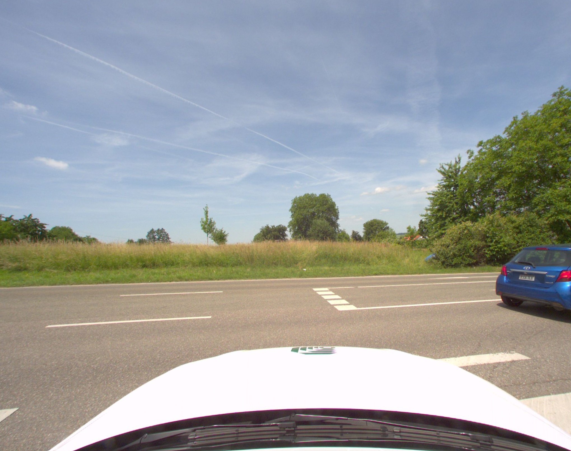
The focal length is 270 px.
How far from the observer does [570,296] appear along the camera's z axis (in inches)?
177

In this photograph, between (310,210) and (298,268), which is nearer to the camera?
(298,268)

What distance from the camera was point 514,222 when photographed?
51.0 ft

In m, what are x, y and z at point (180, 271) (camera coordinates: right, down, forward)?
(-4.84, 2.17, 13.07)

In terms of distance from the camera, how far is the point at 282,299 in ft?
23.6

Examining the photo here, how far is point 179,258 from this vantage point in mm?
14159

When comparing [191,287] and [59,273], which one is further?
[59,273]

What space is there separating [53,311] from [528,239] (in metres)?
21.4

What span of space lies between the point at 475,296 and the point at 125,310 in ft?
29.5

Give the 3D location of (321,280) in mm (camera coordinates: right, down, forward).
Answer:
(1561, 2271, 11034)

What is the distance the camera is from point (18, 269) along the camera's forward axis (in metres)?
12.9

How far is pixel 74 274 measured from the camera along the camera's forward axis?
1263cm

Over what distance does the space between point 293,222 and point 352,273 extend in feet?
207

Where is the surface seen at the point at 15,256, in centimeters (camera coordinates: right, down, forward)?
(-1215, 147, 1345)

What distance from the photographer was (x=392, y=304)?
21.1ft

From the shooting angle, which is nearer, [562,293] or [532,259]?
[562,293]

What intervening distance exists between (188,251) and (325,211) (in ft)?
201

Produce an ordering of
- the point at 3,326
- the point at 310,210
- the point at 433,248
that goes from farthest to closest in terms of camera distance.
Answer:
the point at 310,210 → the point at 433,248 → the point at 3,326

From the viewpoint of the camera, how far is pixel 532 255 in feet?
20.2

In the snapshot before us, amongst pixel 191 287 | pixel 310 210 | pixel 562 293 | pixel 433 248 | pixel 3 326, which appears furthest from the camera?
pixel 310 210

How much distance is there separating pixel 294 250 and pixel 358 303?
30.8 ft

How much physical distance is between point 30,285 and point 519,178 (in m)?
26.9

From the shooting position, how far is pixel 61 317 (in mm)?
6006
